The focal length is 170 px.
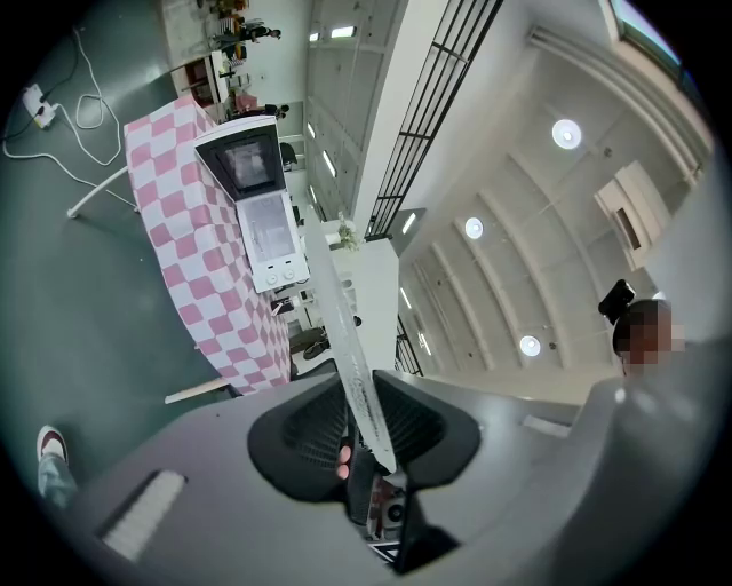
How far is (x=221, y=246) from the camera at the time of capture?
43.9 centimetres

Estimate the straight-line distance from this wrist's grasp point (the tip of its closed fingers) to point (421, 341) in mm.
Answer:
6359

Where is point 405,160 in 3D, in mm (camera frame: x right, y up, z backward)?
(807, 2541, -2843)

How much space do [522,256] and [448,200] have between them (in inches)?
89.74

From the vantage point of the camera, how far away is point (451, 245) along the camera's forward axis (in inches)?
179.19

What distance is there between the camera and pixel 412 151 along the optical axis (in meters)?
2.677

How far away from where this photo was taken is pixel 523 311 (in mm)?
3158

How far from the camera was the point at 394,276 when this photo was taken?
433.1 cm

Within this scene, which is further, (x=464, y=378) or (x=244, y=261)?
(x=464, y=378)

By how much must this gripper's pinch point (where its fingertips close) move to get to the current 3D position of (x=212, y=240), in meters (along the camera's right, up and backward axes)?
(-0.451, 0.200, -0.287)

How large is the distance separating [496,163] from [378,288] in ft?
14.185

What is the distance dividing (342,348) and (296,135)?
5.925 meters

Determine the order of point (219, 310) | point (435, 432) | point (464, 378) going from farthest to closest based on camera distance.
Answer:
point (464, 378)
point (219, 310)
point (435, 432)

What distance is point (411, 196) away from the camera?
3.721m

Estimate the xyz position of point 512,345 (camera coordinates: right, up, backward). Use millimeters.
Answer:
(3714, -1350, -3409)

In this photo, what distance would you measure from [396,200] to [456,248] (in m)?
2.177

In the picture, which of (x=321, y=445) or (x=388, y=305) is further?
(x=388, y=305)

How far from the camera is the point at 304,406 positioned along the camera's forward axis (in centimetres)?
6.7

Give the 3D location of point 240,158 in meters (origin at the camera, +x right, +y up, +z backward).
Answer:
(-0.402, 0.433, -0.406)

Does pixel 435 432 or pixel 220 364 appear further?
pixel 220 364

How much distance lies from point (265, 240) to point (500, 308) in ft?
15.862

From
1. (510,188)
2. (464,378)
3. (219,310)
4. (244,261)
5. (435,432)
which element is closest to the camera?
(435,432)

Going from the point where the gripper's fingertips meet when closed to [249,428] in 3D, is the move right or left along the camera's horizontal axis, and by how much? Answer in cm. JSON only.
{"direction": "left", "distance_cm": 5.2}

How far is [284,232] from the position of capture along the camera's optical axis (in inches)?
28.32

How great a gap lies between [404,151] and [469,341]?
507.6cm

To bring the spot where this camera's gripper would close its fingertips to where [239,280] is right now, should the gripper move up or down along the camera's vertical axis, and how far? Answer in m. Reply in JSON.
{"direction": "up", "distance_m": 0.089}

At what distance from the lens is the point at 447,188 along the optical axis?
3.633 meters
